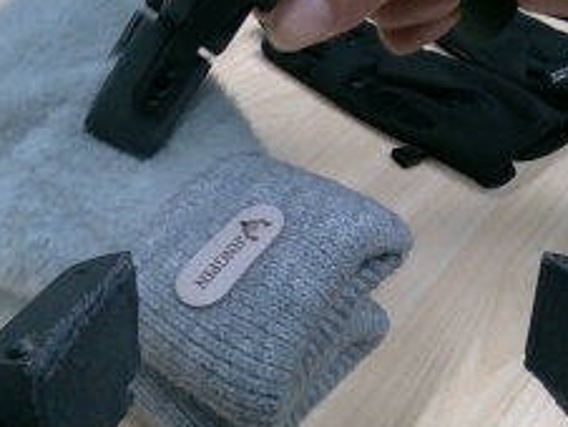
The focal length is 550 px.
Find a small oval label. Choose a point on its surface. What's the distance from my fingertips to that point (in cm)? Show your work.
Where the fingertips would meet: at (336, 282), depth: about 11.2 cm
Small oval label: at (227, 252), depth: about 14.6 cm
Forward = object depth - fingertip depth = 14.6 - 11.2 = 3.4 cm
Right of the fingertips: about -2.6 cm
Down from the fingertips: about -0.6 cm
Straight-line distance = sqrt(forward^2 + right^2 + down^2) = sqrt(3.4^2 + (-2.6)^2 + (-0.6)^2) = 4.3 cm
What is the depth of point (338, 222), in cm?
14.1
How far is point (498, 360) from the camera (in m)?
0.21
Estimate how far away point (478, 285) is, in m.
0.23
